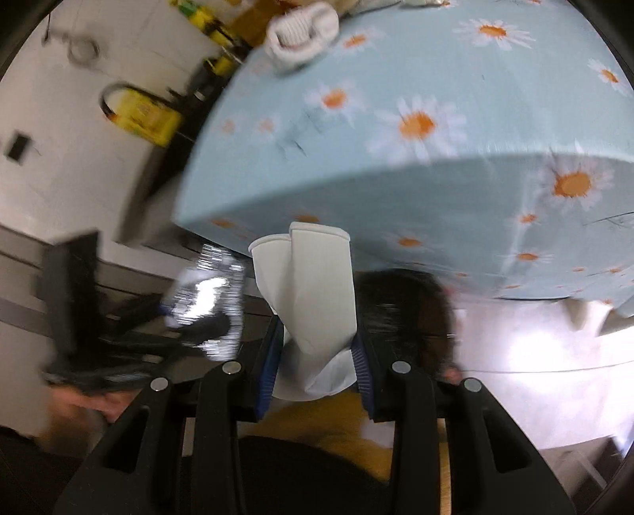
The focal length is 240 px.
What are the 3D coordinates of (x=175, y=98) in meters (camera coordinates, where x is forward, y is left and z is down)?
(0.533, 0.428, -0.508)

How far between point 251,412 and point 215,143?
0.303 m

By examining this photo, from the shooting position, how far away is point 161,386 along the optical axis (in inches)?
2.37

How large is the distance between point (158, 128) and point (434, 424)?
0.876m

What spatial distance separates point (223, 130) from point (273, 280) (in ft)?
0.827

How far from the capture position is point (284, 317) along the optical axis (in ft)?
0.349

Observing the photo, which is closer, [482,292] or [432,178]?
[432,178]

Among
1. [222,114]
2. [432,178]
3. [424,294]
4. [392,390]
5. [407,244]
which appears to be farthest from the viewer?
[424,294]

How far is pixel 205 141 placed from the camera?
29.7cm

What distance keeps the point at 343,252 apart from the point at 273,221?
14.1 cm

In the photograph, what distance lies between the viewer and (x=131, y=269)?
0.609 metres

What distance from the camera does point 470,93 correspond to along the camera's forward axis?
0.282 ft

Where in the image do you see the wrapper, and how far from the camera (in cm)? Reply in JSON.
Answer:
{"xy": [209, 300], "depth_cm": 16.5}

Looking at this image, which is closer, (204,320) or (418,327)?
(204,320)

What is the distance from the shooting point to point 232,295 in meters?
0.174

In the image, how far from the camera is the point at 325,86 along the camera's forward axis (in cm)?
16.0

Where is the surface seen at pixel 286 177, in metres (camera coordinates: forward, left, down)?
(0.156, 0.019, -0.058)

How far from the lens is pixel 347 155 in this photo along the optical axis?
5.03 inches

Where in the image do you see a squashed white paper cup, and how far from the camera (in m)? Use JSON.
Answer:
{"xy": [312, 285], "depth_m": 0.099}
